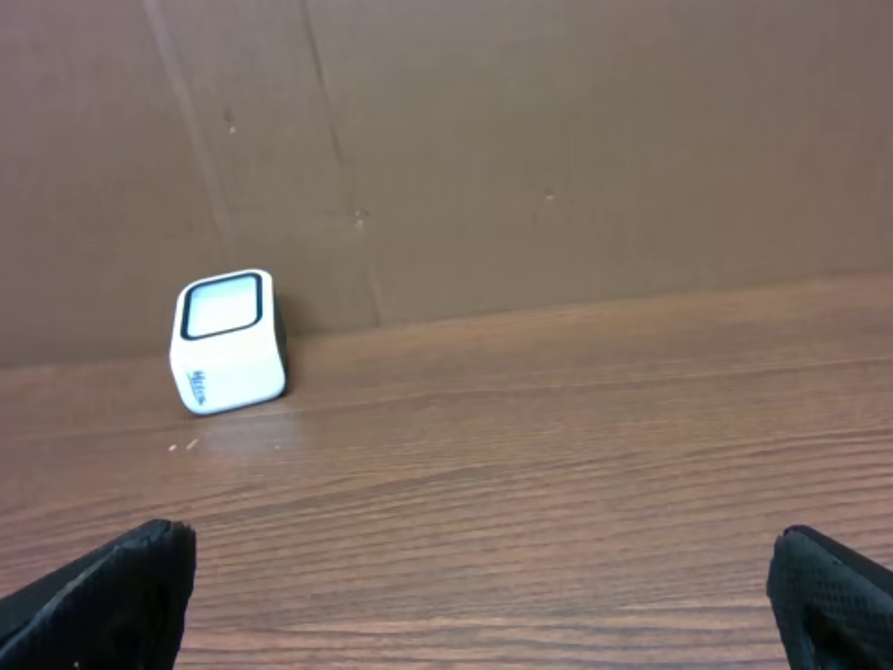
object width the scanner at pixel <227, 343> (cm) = 9.2
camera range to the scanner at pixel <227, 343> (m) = 0.516
